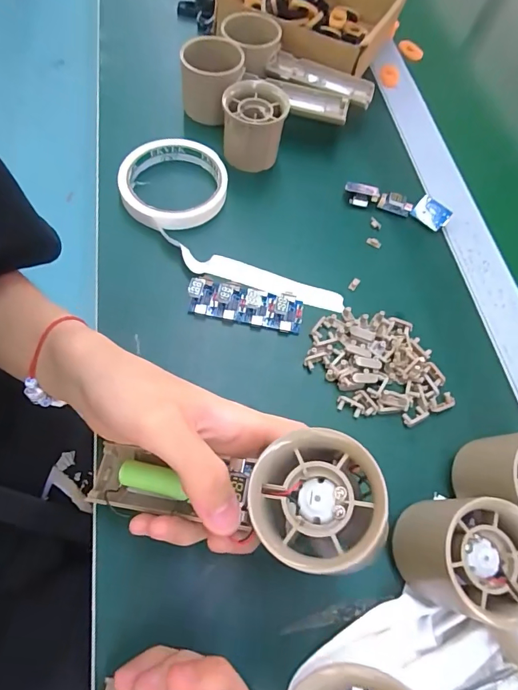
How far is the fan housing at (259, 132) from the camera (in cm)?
39.2
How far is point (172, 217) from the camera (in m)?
0.356
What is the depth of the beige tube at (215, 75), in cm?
40.8
